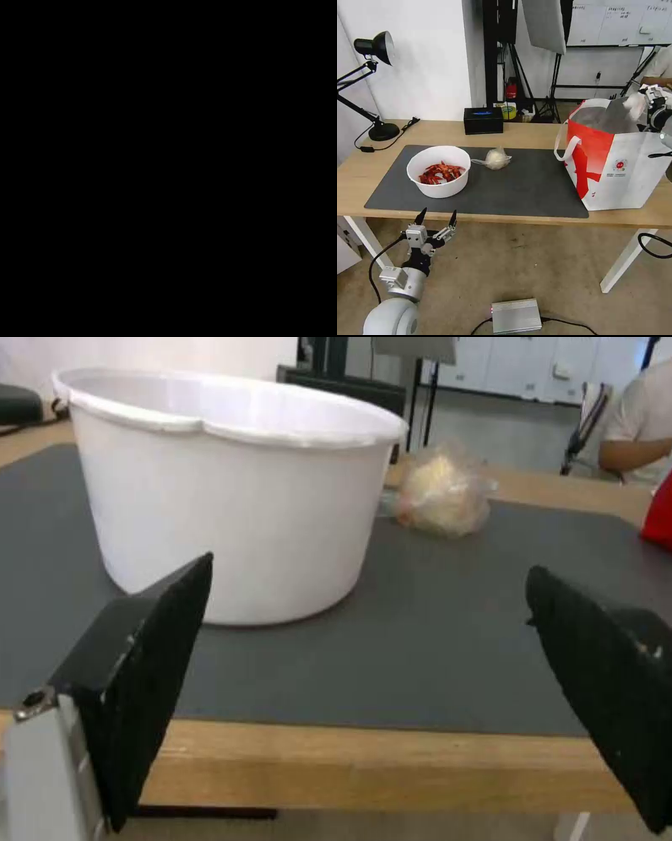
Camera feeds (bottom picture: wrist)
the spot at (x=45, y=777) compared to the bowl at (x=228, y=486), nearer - The spot at (x=45, y=777).
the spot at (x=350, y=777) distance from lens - 19.6 cm.
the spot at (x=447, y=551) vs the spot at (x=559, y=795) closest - The spot at (x=559, y=795).
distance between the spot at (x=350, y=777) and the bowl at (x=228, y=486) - 12.0 cm.
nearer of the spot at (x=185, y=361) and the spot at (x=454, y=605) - The spot at (x=454, y=605).
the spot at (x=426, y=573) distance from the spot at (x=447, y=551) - 5.7 cm.
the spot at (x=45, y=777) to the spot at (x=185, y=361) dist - 79.7 cm.
